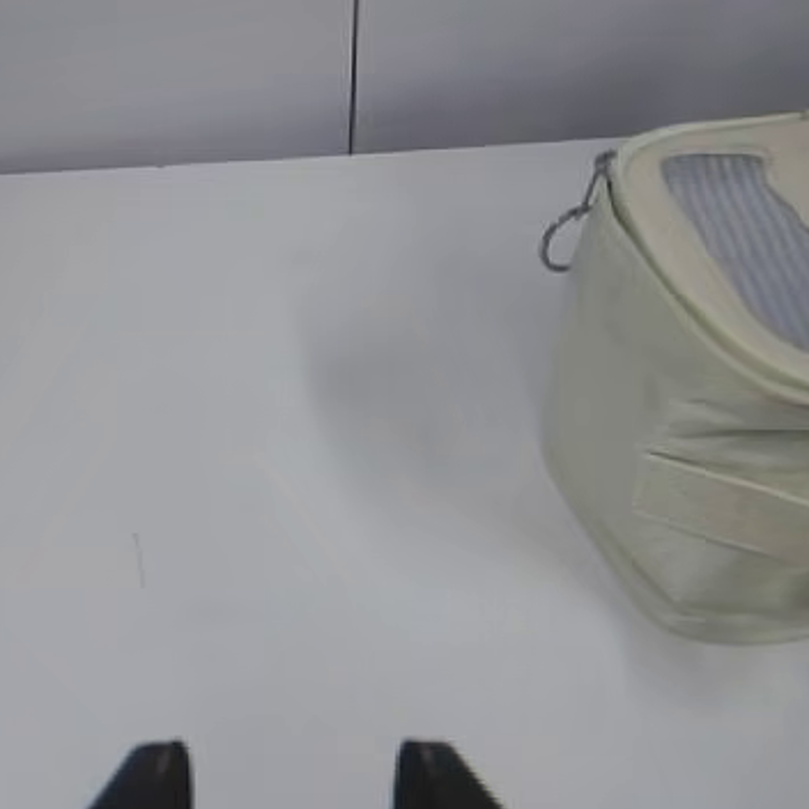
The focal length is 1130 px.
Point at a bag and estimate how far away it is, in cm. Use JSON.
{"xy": [773, 426], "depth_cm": 36.5}
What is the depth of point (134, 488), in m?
0.52
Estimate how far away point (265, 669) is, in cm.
44.9
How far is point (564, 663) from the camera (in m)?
0.45
